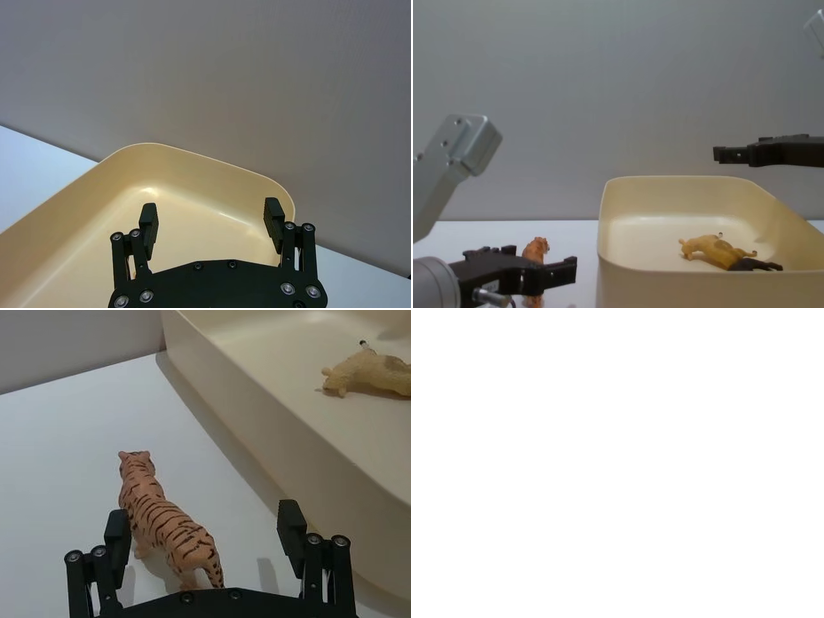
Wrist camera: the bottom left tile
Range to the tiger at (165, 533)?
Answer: about 164 mm
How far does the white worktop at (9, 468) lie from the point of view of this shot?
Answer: about 250 mm
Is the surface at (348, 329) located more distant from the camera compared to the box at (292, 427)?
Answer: yes
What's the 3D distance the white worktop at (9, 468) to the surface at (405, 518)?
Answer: about 248 mm
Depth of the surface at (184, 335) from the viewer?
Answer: about 273 mm
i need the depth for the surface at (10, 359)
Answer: about 306 mm
